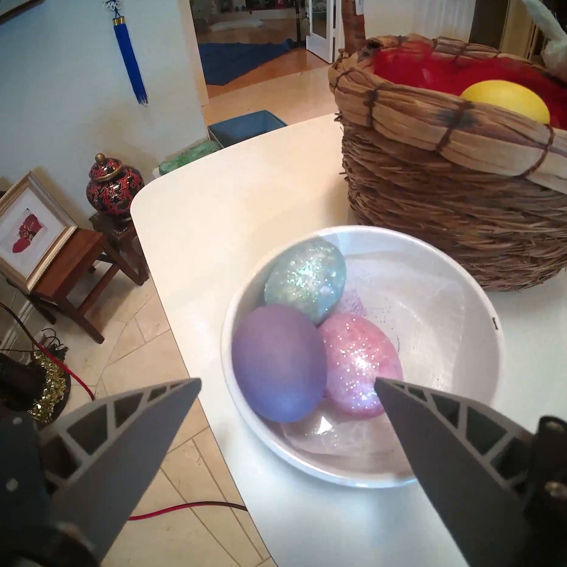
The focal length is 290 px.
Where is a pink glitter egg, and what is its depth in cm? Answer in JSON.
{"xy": [358, 356], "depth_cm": 13.0}
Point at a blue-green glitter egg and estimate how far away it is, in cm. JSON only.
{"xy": [305, 281], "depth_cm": 14.9}
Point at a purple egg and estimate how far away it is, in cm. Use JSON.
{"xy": [278, 365], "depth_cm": 11.2}
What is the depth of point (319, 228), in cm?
25.6
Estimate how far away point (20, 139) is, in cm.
80.8
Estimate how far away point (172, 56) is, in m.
1.01
